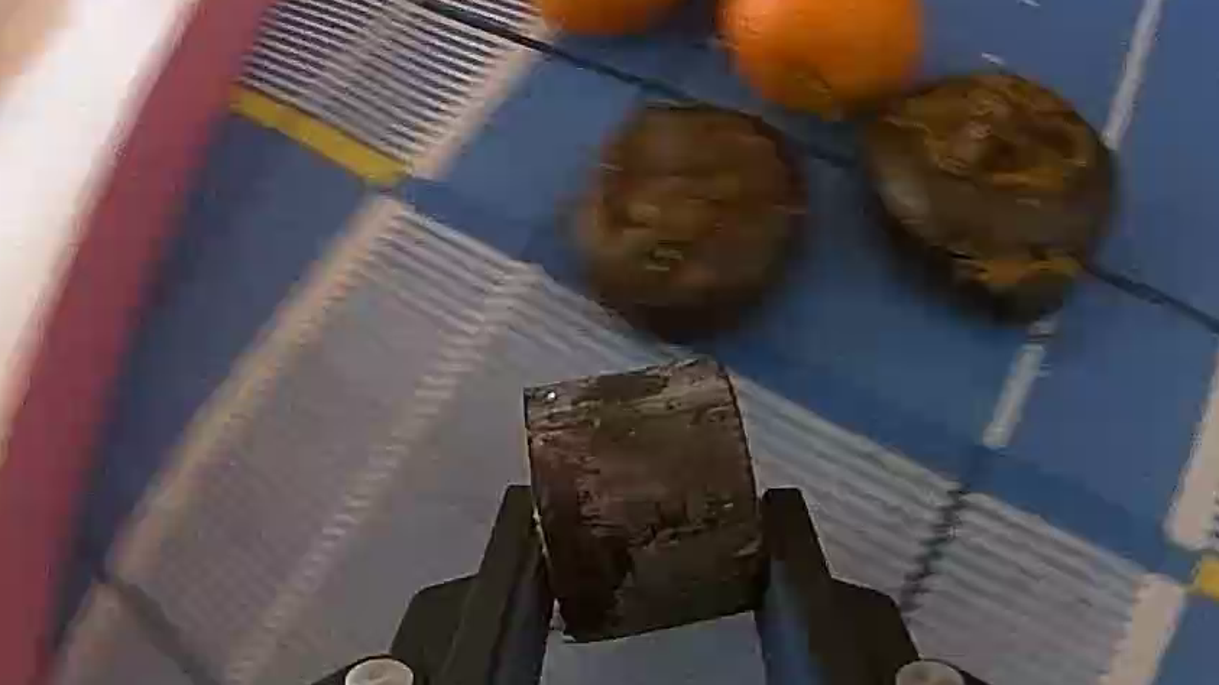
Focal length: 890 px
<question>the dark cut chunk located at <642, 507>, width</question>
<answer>around 2.8 cm</answer>
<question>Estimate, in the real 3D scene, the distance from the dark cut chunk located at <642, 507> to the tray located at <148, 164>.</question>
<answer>around 15.2 cm</answer>
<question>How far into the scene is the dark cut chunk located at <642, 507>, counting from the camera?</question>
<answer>around 10.7 cm</answer>
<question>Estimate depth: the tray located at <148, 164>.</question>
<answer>around 18.6 cm</answer>
